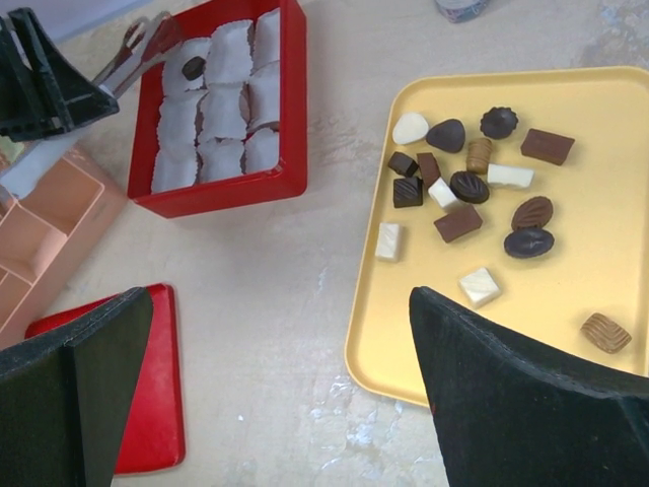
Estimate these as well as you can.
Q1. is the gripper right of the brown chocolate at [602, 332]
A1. No.

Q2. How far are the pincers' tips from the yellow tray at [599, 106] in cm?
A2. 37.4

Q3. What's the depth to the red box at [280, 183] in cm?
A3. 44.6

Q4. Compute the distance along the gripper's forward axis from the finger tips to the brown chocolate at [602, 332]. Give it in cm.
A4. 6.7

